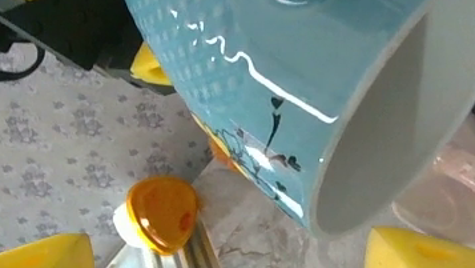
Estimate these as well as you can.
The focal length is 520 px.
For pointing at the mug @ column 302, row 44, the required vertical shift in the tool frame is up.
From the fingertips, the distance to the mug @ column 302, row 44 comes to 4.2 centimetres.
